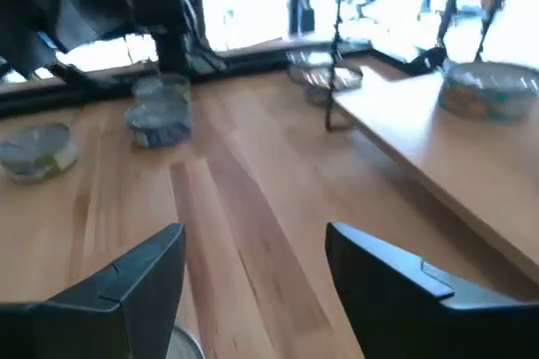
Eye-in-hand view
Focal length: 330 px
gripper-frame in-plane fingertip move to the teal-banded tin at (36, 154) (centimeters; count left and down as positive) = [22.8, 4.4]
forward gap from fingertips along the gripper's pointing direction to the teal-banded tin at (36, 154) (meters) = 0.252
